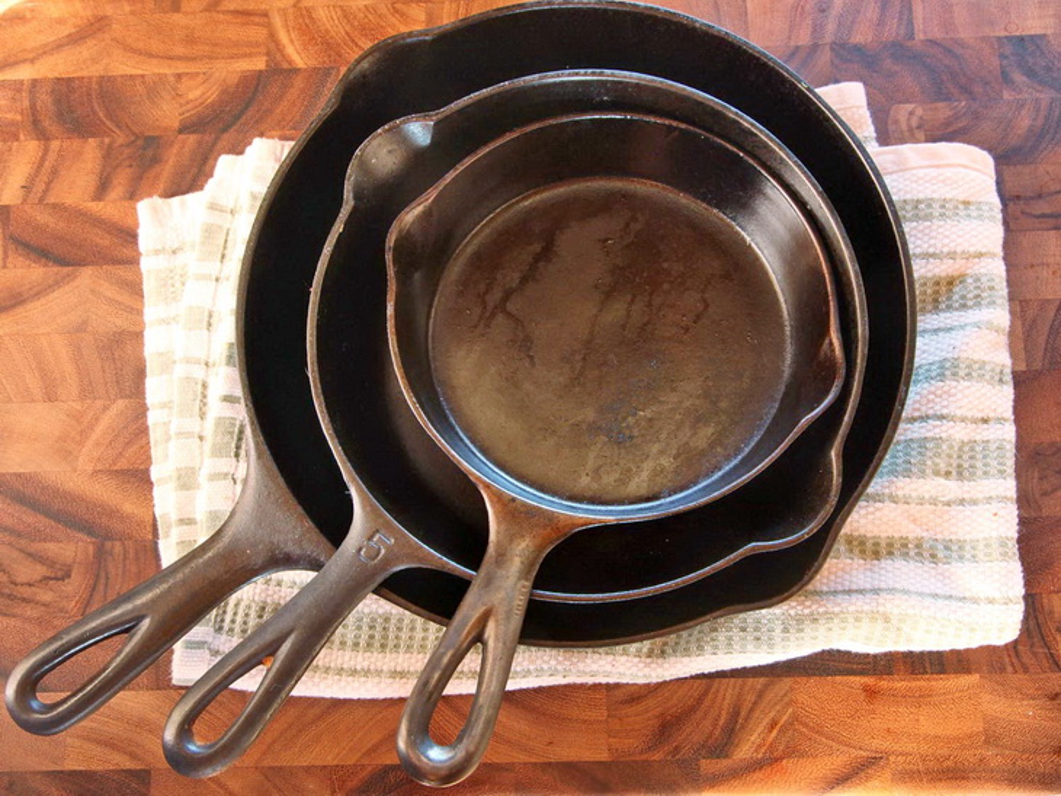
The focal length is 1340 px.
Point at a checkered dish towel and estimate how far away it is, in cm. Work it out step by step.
Pixel: (872, 562)
Edge pixels: (153, 439), (1010, 468)
Span in the image = √((1010 - 153)² + (468 - 439)²) = 857 px
True span ≈ 37.6 cm
Distance = focal length · true span / span in the image = 1340 · 37.6 / 857 = 58.8 cm
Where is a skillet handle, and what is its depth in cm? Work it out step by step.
Pixel: (285, 647)
Edge pixels: (172, 766), (396, 530)
Span in the image = √((396 - 172)² + (766 - 530)²) = 325 px
True span ≈ 11.9 cm
Distance = focal length · true span / span in the image = 1340 · 11.9 / 325 = 49.1 cm
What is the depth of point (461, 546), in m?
0.563
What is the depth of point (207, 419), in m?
0.602
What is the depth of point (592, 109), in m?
0.554
